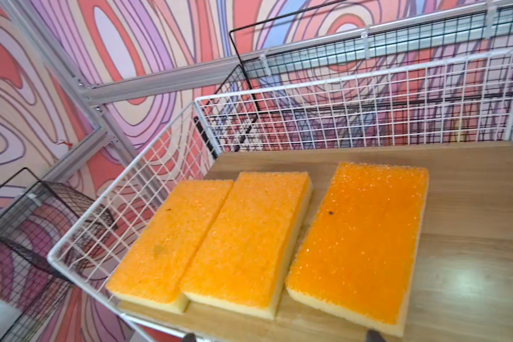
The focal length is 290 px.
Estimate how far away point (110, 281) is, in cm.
22.9
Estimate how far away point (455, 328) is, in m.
0.15
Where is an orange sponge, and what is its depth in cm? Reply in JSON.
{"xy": [350, 272], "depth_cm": 17.6}
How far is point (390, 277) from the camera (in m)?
0.17
